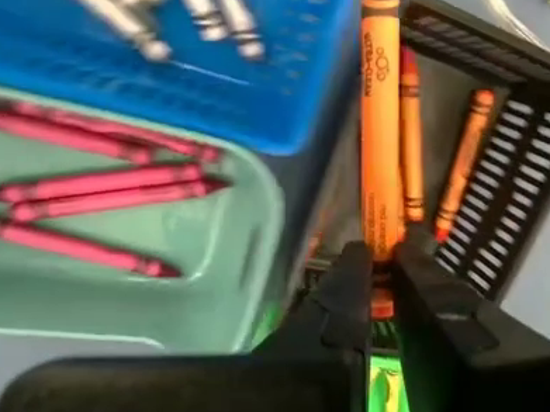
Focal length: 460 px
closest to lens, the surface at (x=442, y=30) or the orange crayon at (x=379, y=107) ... orange crayon at (x=379, y=107)
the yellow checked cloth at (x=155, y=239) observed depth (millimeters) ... No yellow checked cloth visible.
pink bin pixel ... Pink bin not visible.
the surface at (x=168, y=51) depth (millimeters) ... 195
